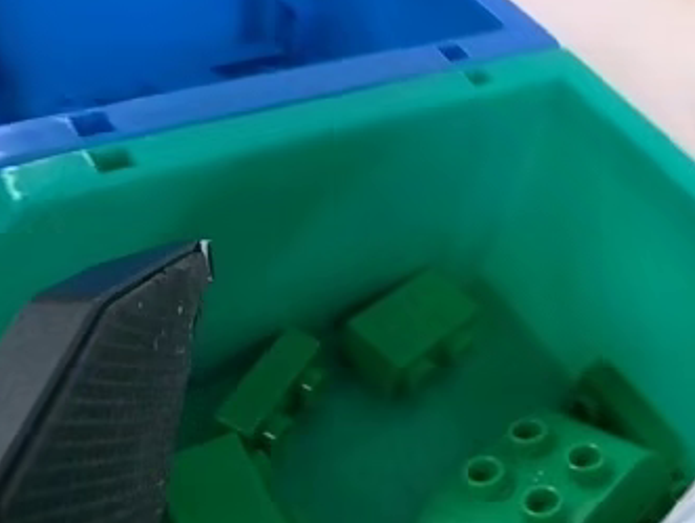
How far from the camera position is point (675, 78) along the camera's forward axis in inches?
14.73

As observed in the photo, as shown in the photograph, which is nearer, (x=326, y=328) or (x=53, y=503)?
(x=53, y=503)

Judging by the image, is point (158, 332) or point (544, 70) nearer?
point (158, 332)

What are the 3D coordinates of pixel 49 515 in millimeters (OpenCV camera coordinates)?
(-22, 19, 67)

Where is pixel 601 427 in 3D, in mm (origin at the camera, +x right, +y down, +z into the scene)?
(66, 43, 212)

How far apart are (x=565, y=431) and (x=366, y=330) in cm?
5.5

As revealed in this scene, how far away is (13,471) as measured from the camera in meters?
0.063

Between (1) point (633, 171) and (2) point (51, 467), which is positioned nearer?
(2) point (51, 467)

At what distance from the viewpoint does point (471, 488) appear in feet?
0.599

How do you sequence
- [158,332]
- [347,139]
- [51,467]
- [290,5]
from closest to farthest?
[51,467]
[158,332]
[347,139]
[290,5]

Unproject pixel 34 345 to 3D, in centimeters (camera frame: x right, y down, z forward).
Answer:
(-2.6, 0.7, 7.4)

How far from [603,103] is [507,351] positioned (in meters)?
0.075

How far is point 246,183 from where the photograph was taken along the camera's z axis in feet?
0.562

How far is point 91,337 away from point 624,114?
6.45 inches

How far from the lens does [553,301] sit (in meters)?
0.229

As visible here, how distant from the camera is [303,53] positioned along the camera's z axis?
0.990ft

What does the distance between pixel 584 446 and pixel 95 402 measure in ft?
0.452

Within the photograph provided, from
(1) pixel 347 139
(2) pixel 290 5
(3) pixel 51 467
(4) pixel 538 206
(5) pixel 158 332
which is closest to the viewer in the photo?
(3) pixel 51 467

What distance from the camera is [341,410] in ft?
0.702

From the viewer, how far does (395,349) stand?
0.696ft

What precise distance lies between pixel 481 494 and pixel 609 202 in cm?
8.0

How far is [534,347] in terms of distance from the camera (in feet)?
0.771
